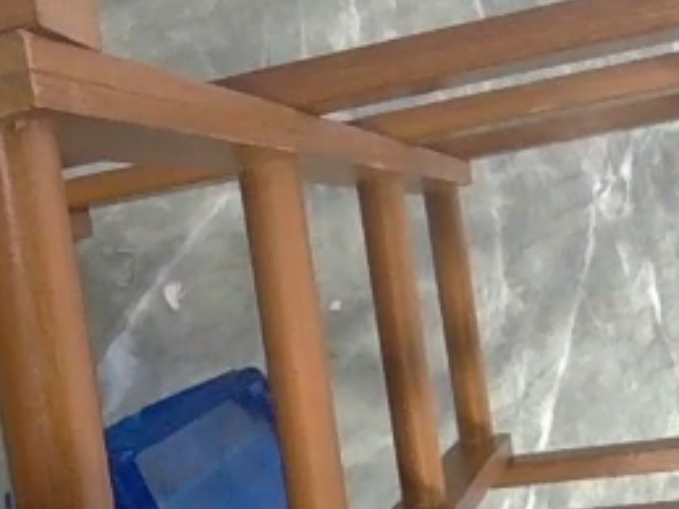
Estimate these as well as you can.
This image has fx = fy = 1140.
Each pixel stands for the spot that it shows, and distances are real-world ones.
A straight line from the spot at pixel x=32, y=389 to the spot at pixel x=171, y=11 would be thirty-two centimetres long.
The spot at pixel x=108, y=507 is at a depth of thirteen centimetres.
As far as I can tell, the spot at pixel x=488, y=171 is fifty-three centimetres from the camera.
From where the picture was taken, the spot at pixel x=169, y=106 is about fifteen centimetres away.
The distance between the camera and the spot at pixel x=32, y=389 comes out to twelve centimetres.
